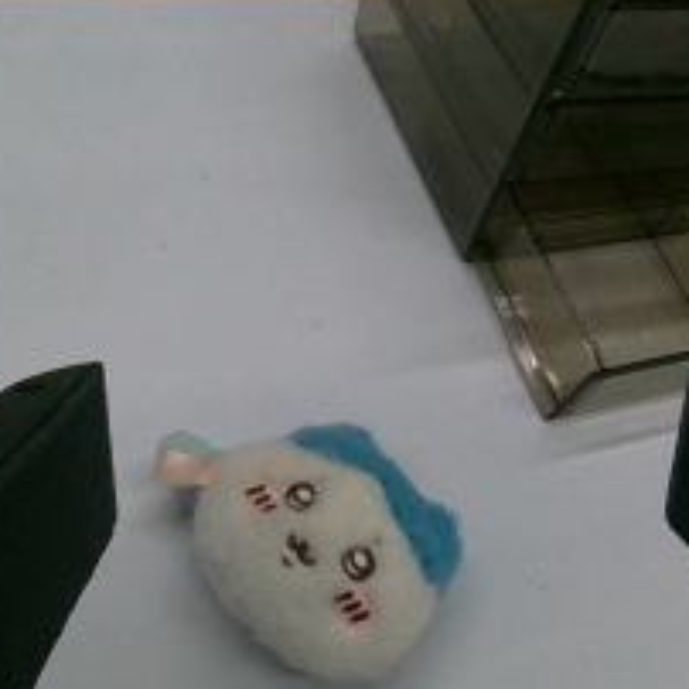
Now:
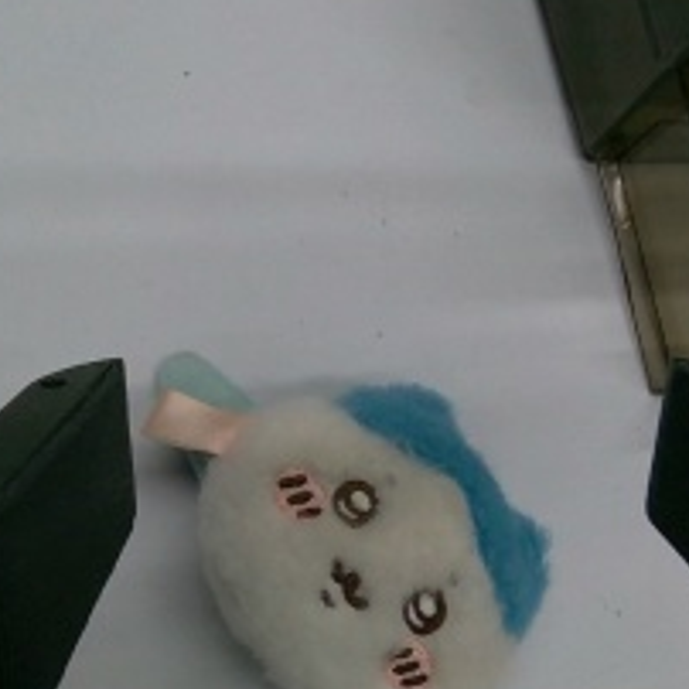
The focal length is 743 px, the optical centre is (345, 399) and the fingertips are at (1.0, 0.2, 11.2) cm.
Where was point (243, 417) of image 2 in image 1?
[220, 458]
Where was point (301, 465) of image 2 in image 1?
[260, 478]
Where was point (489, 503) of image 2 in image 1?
[401, 490]
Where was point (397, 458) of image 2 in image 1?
[326, 463]
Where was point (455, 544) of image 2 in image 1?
[374, 514]
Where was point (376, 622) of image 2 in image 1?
[323, 573]
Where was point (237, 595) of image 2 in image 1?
[223, 572]
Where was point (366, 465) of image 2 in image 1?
[305, 471]
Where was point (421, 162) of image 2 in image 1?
[339, 280]
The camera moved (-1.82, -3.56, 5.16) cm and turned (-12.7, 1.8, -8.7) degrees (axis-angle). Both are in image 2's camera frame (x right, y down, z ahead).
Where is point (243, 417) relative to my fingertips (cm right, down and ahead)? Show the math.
In image 1: (220, 458)
Lens distortion: small
Without the rotation = (220, 458) rotated by (12.7, -1.8, 8.7) degrees = (200, 271)
Shift in y = 271 - 417 = -146 px
Pixels from centre = 271 - 399 = -128 px
Depth = (focal length × move down - pixels from centre × move ahead) / shift = (743 × (-3.56) - (-128) × 5.16) / (-146) = (-2645.08 - (-660.48)) / (-146) = -1984.6 / (-146) = 13.6 cm
Right of the camera = (x - centre x) × depth / focal length = (243 - 345) × 13.6 / 743 = -1.9 cm
Down from the camera = (y - centre y) × depth / focal length = (417 - 399) × 13.6 / 743 = 0.3 cm
From the fingertips = (right, down, depth) - fingertips = (-1.9, 0.3, 13.6) - (1.0, 0.2, 11.2) = (-2.9, 0.1, 2.4) cm
Would closing now pinch that exact spot? no
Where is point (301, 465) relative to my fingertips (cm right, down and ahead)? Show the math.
In image 1: (260, 478)
Lens distortion: small
Without the rotation = (260, 478) rotated by (12.7, -1.8, 8.7) degrees = (237, 298)
Shift in y = 298 - 465 = -167 px
Pixels from centre = 298 - 399 = -101 px
Depth = (focal length × move down - pixels from centre × move ahead) / shift = (743 × (-3.56) - (-101) × 5.16) / (-167) = (-2645.08 - (-521.16)) / (-167) = -2123.92 / (-167) = 12.7 cm
Right of the camera = (x - centre x) × depth / focal length = (301 - 345) × 12.7 / 743 = -0.8 cm
Down from the camera = (y - centre y) × depth / focal length = (465 - 399) × 12.7 / 743 = 1.1 cm
From the fingertips = (right, down, depth) - fingertips = (-0.8, 1.1, 12.7) - (1.0, 0.2, 11.2) = (-1.8, 0.9, 1.5) cm
Would closing now pinch that exact spot? maybe
